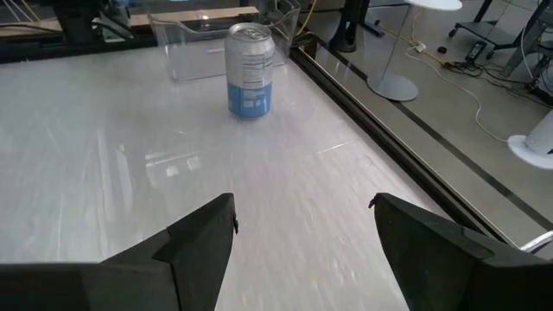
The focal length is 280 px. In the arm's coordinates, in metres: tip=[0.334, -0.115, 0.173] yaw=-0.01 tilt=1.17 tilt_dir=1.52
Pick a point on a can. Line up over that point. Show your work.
Can: at (248, 41)
Spot straight below the gripper: below the picture
Offset right in the picture: about -0.047 m
Offset up in the picture: about 0.284 m
Picture right, in the arm's axes = (cos(yaw), sin(yaw)) = (cos(-0.01), sin(-0.01)) = (1.000, -0.010)
Picture up, in the arm's axes = (-sin(yaw), cos(yaw)) = (0.010, 1.000)
Move = offset right * picture right + offset up * picture up = -0.047 * (1.000, -0.010) + 0.284 * (0.010, 1.000) = (-0.044, 0.284) m
New position = tip + move = (0.334, -0.115) + (-0.044, 0.284) = (0.290, 0.169) m
Distance to move = sqrt((-0.044)^2 + 0.284^2) = 0.287 m
Already lined up (within 0.02 m)? 0.287 >= 0.02, so no
